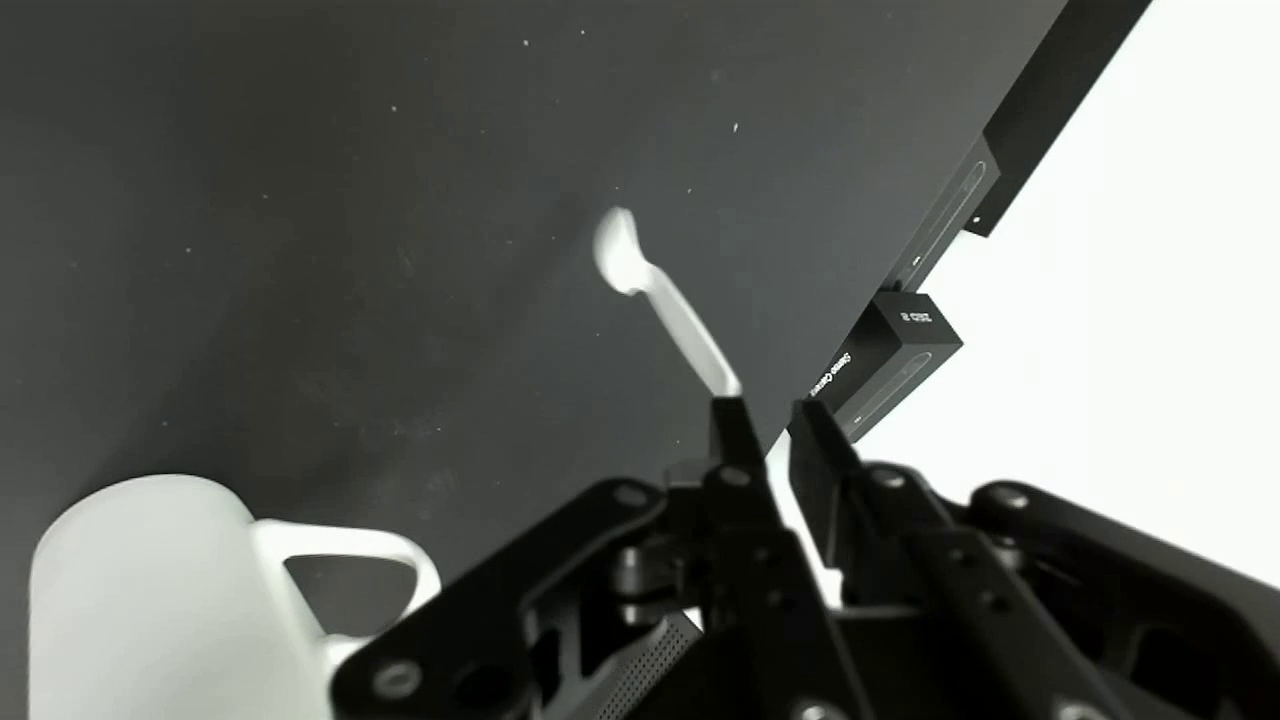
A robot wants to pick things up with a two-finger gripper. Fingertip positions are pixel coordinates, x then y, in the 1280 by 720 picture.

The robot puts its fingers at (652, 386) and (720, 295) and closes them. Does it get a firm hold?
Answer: Yes

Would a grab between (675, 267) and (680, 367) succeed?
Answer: No

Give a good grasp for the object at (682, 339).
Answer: [[651, 344], [703, 295]]

